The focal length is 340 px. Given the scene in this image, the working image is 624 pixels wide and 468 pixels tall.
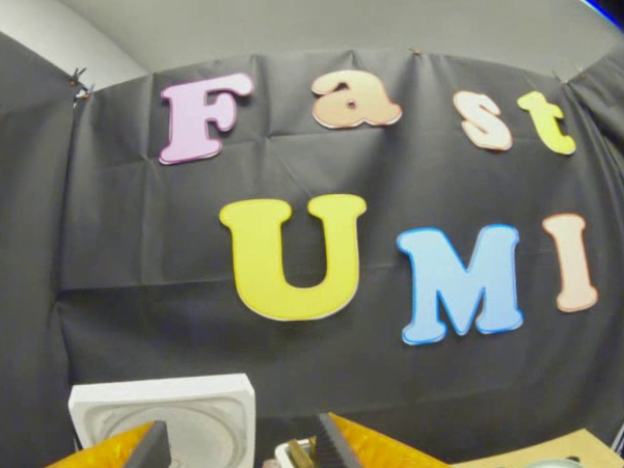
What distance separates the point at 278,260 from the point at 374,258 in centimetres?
24.9

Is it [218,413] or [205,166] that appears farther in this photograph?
[205,166]

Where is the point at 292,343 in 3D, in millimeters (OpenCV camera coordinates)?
(-43, 315, 795)

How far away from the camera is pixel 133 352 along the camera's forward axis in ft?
2.504

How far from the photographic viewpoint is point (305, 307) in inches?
32.28

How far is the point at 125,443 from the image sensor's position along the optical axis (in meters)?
0.092

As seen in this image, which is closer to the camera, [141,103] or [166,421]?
[166,421]

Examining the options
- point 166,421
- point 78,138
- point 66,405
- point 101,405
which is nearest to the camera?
point 101,405

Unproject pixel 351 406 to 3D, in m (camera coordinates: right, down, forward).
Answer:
(0.126, 0.499, 0.755)

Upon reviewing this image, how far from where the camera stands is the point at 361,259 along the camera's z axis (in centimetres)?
85.0

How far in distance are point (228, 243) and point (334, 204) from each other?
11.99 inches

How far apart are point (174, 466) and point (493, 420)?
87.5 centimetres

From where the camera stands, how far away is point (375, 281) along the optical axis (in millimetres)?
836

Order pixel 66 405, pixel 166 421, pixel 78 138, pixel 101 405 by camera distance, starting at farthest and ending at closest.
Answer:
pixel 78 138 → pixel 66 405 → pixel 166 421 → pixel 101 405

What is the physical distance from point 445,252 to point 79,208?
111.4 cm

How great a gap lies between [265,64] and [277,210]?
0.649 metres

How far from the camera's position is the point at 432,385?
766 millimetres

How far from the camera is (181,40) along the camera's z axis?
2281 millimetres

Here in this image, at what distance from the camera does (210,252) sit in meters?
0.853

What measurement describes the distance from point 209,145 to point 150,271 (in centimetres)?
46.7

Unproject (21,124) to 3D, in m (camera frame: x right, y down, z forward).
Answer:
(-0.876, -0.460, 0.698)

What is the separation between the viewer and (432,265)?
2.756ft

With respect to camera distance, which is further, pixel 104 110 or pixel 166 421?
pixel 104 110
